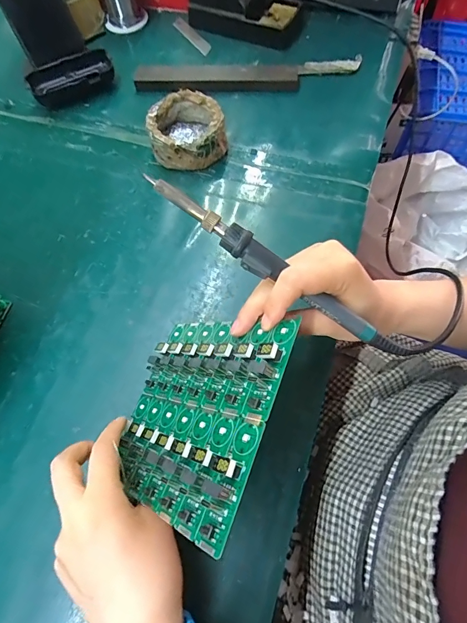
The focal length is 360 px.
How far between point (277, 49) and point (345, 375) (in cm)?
43.5

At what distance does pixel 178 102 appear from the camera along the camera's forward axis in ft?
1.37

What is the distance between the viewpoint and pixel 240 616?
0.24 meters

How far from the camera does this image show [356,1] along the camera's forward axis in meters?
0.50

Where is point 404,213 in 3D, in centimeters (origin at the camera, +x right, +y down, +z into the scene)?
(38.3, -21.9, 81.5)

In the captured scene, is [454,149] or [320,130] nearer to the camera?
[320,130]

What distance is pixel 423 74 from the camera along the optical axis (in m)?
0.86

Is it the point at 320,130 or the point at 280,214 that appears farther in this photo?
the point at 320,130

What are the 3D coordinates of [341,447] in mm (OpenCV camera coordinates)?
(103, 129, 348)

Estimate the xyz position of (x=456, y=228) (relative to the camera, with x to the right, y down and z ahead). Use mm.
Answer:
(550, -204, 897)

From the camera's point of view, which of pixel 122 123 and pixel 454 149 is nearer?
pixel 122 123

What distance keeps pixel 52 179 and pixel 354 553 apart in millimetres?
479

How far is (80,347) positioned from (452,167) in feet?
2.94

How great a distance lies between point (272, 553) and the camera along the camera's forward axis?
263 mm

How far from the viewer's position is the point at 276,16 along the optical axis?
19.28 inches

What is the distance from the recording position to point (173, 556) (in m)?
0.23

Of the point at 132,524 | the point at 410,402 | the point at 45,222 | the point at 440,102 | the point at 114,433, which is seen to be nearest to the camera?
the point at 132,524

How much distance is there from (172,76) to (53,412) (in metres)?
0.42

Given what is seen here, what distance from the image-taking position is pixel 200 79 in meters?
0.46

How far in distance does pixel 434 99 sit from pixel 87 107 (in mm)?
816

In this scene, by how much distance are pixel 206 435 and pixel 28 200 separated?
1.139 ft

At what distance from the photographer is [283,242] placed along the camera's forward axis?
0.38 m

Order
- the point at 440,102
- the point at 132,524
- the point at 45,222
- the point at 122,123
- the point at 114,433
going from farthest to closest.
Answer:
1. the point at 440,102
2. the point at 122,123
3. the point at 45,222
4. the point at 114,433
5. the point at 132,524
